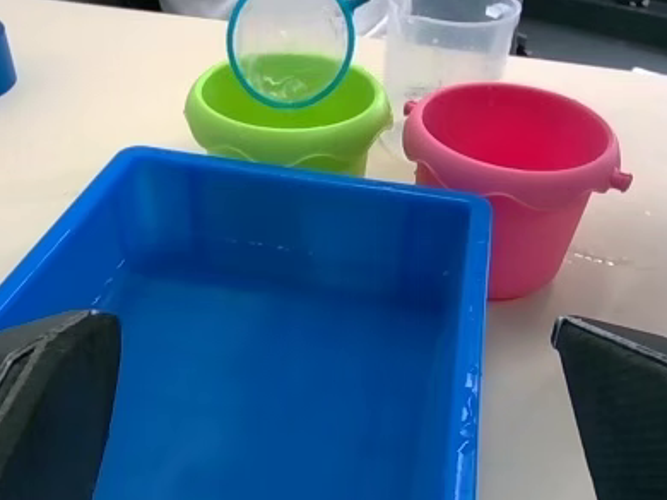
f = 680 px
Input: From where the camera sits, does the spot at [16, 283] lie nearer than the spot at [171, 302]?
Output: yes
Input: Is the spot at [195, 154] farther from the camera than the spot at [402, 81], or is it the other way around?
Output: the spot at [402, 81]
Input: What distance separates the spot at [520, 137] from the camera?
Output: approximately 420 millimetres
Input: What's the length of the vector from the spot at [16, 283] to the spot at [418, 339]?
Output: approximately 183 millimetres
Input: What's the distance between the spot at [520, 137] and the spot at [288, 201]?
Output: approximately 164 millimetres
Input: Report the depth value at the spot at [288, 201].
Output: approximately 340 millimetres
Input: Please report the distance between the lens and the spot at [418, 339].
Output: approximately 333 millimetres
